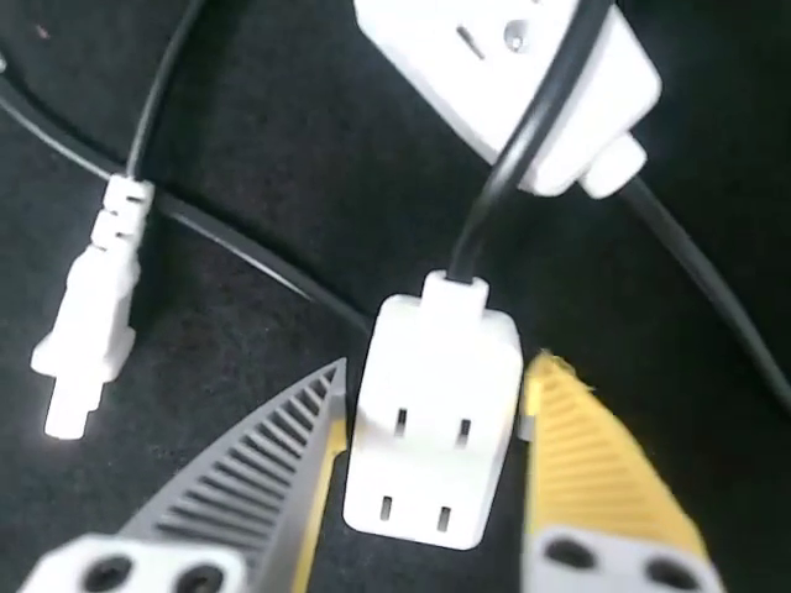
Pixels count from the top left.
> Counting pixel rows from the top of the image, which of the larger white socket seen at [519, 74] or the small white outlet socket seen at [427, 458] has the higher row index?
The small white outlet socket.
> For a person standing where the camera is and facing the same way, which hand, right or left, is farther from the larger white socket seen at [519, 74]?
Left.
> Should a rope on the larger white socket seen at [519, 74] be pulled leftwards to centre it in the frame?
Yes.
